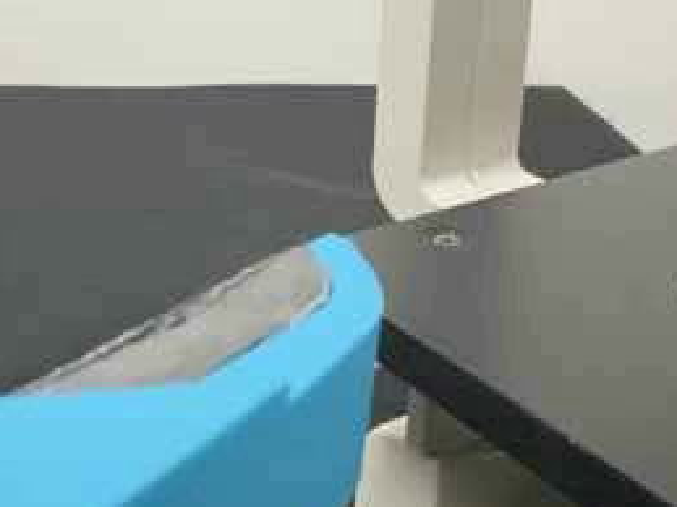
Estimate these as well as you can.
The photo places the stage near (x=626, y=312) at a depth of 255 mm.
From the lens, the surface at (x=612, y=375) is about 232 mm away.
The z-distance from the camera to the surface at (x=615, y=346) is 242 mm.
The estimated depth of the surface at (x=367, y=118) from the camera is 883 mm.
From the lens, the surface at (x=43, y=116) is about 871 mm away.
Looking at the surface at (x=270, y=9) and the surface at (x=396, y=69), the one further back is the surface at (x=270, y=9).
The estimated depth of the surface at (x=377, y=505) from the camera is 325 mm.
